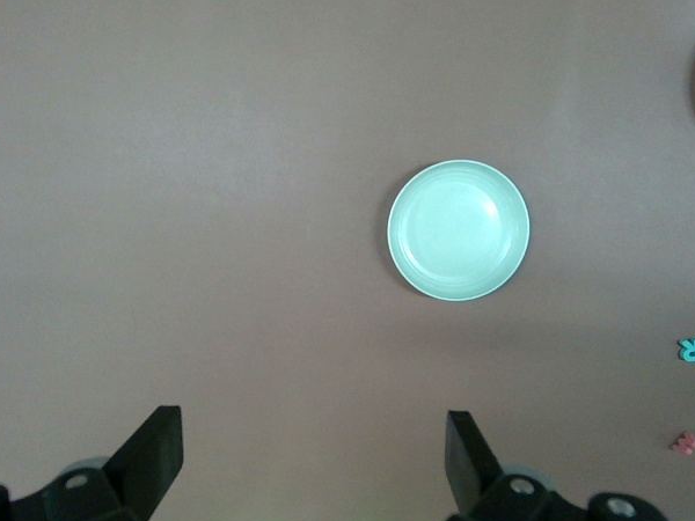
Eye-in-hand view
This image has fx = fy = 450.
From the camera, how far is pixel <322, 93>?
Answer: 0.639 meters or so.
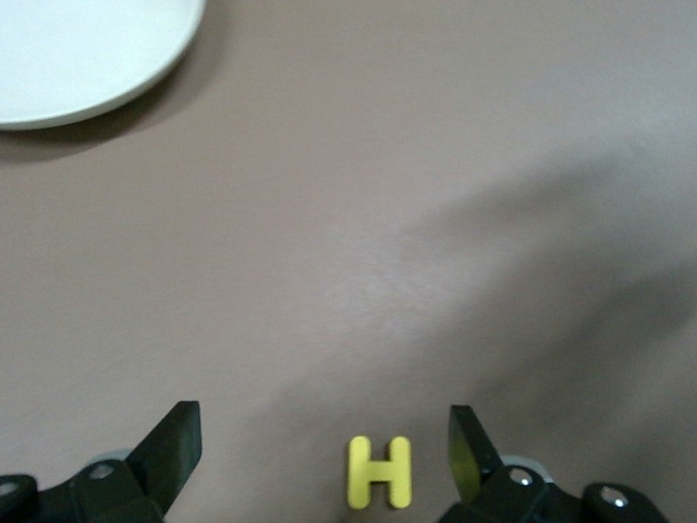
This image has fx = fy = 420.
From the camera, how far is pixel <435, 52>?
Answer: 0.306 meters or so.
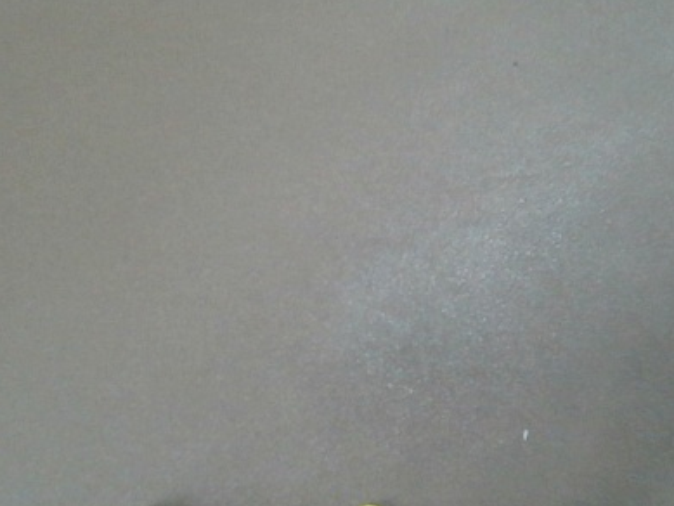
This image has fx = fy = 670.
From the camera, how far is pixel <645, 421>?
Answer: 0.162 meters or so.
